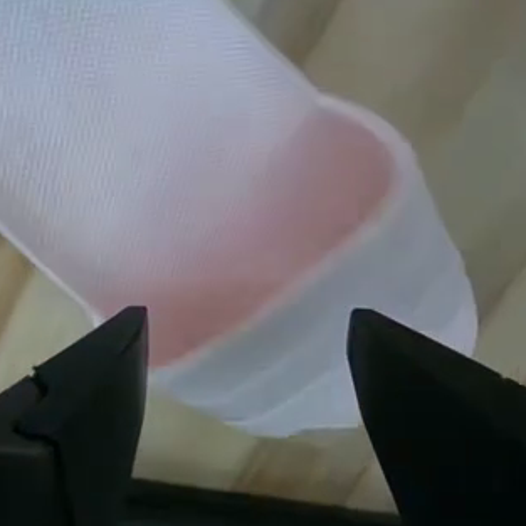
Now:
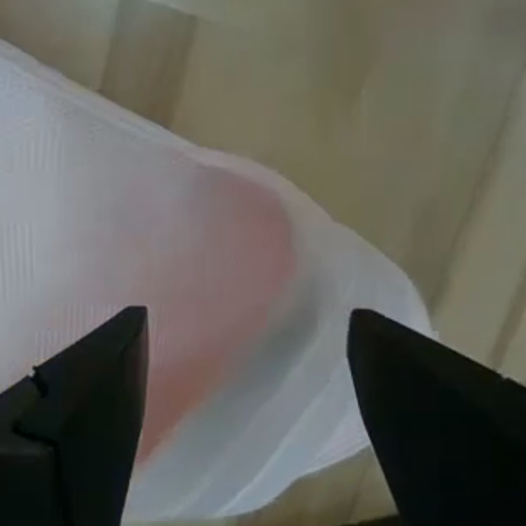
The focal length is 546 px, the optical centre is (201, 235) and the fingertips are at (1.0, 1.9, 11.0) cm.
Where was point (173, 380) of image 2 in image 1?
[219, 301]
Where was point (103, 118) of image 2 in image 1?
[248, 39]
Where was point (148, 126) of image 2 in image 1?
[284, 60]
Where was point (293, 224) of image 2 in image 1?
[390, 178]
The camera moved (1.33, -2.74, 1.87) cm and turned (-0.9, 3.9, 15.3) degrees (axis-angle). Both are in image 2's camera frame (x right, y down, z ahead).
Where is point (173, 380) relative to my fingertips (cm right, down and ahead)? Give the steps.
Same point in image 1: (219, 301)
Lens distortion: small
Without the rotation = (219, 301) rotated by (0.9, -3.9, -15.3) degrees = (198, 290)
Shift in y = 290 - 380 = -90 px
Pixels from centre = 290 - 235 = 55 px
Depth = (focal length × move down - pixels from centre × move ahead) / shift = (546 × (-2.74) - 55 × 1.87) / (-90) = (-1496.04 - 102.85) / (-90) = -1598.89 / (-90) = 17.8 cm
Right of the camera = (x - centre x) × depth / focal length = (173 - 201) × 17.8 / 546 = -0.9 cm
Down from the camera = (y - centre y) × depth / focal length = (380 - 235) × 17.8 / 546 = 4.7 cm
From the fingertips = (right, down, depth) - fingertips = (-0.9, 4.7, 17.8) - (1.0, 1.9, 11.0) = (-1.9, 2.8, 6.8) cm
Would closing now pinch that exact spot? no
